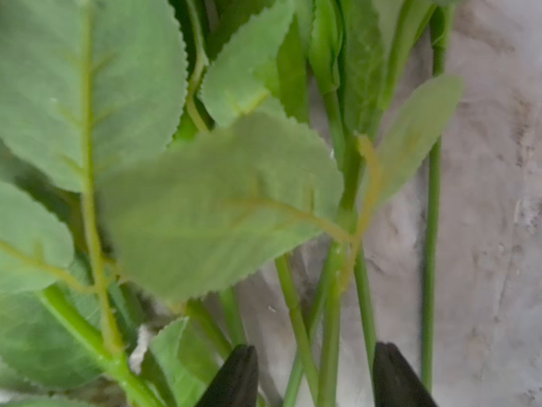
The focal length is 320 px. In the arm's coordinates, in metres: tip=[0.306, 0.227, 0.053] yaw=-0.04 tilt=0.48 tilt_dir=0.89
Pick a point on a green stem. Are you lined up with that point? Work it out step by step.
Green stem: at (115, 363)
Spot straight below the gripper: (295, 310)
Error right in the image ~ -0.058 m
Error up in the image ~ -0.001 m
Image right, in the arm's axes = (cos(yaw), sin(yaw)) = (cos(-0.04), sin(-0.04)) = (0.999, -0.040)
Image up, in the arm's axes = (-sin(yaw), cos(yaw)) = (0.040, 0.999)
Move = error right * image right + error up * image up = -0.058 * (0.999, -0.040) + (-0.001) * (0.040, 0.999) = (-0.058, 0.001) m
Target = tip + move = (0.306, 0.227) + (-0.058, 0.001) = (0.248, 0.228) m
Distance to move = sqrt((-0.058)**2 + 0.001**2) = 0.058 m
Lined up (within 0.02 m)? 0.058 >= 0.02, so no
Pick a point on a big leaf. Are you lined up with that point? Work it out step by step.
Big leaf: at (76, 62)
Spot straight below the gripper: (295, 310)
Error right in the image ~ -0.056 m
Error up in the image ~ 0.075 m
Image right, in the arm's axes = (cos(yaw), sin(yaw)) = (cos(-0.04), sin(-0.04)) = (0.999, -0.040)
Image up, in the arm's axes = (-sin(yaw), cos(yaw)) = (0.040, 0.999)
Move = error right * image right + error up * image up = -0.056 * (0.999, -0.040) + 0.075 * (0.040, 0.999) = (-0.053, 0.077) m
Target = tip + move = (0.306, 0.227) + (-0.053, 0.077) = (0.253, 0.304) m
Distance to move = sqrt((-0.053)**2 + 0.077**2) = 0.093 m
Lined up (within 0.02 m)? 0.093 >= 0.02, so no
